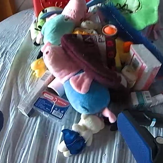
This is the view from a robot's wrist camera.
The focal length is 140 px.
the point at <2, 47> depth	49.6 centimeters
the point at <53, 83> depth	33.5 centimeters
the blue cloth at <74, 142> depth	25.2 centimeters
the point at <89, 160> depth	26.2 centimeters
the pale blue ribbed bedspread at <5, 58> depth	45.0 centimeters
